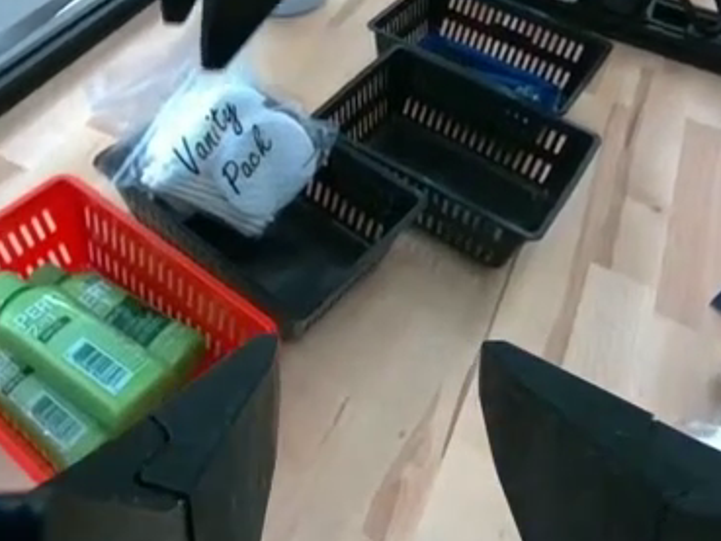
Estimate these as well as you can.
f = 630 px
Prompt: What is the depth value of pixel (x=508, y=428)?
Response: 95 mm

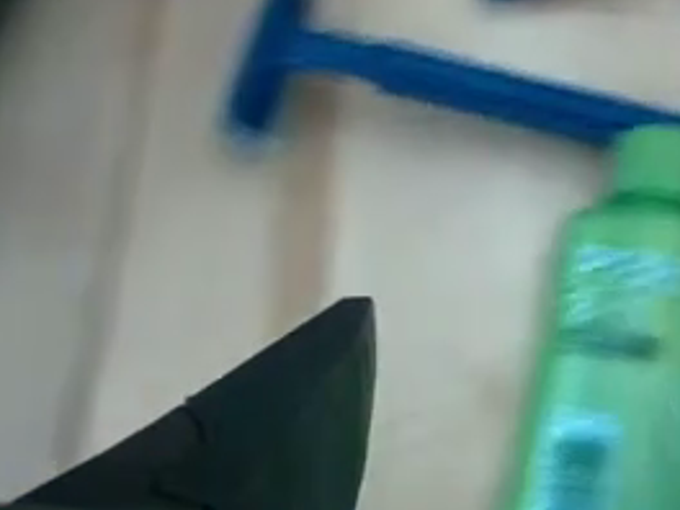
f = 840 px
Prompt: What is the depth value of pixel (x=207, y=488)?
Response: 65 mm

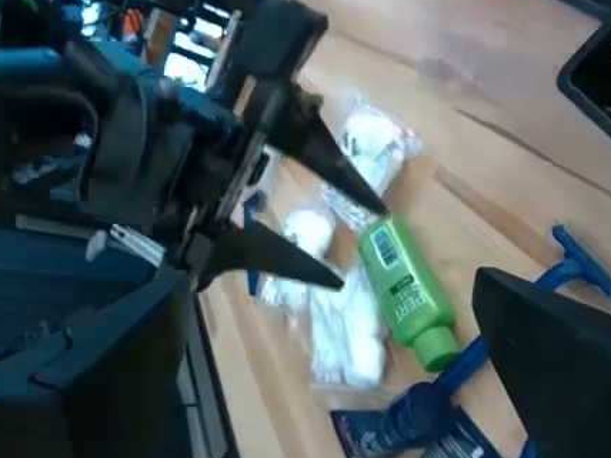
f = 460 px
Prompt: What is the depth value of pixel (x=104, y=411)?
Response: 68 mm

